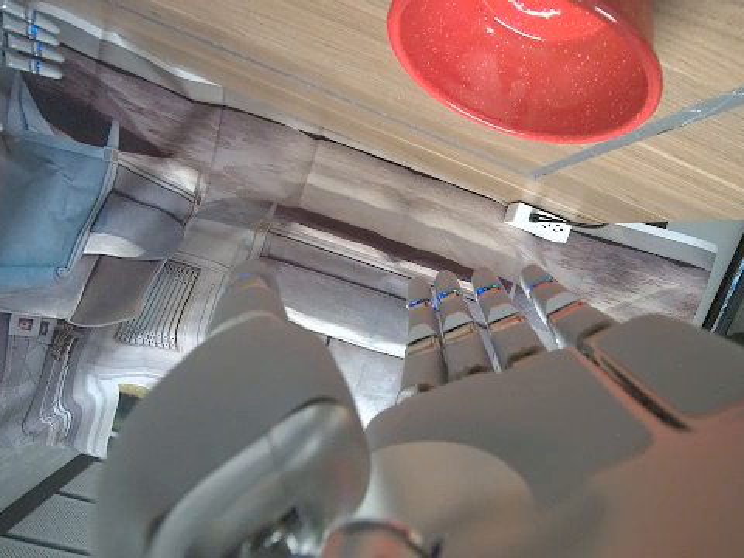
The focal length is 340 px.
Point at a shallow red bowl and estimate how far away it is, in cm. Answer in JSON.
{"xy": [541, 67], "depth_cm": 25.6}
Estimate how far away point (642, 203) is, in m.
0.513
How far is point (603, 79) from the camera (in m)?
0.231
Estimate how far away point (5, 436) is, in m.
0.790
